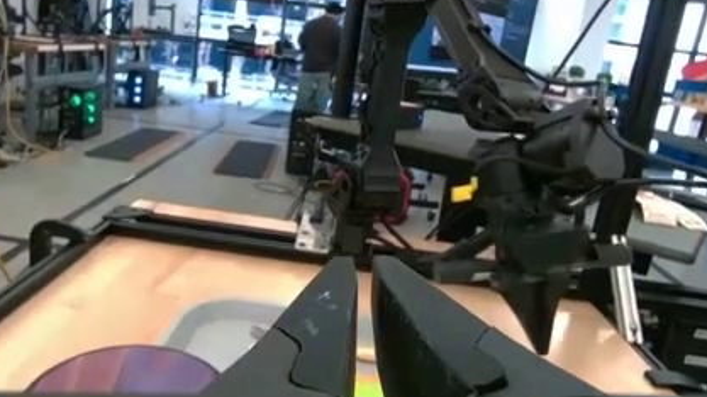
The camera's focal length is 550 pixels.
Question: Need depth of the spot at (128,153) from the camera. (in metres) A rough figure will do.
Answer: 4.17 m

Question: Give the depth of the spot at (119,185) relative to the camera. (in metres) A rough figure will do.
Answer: 3.46 m

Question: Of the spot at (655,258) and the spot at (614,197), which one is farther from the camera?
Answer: the spot at (655,258)

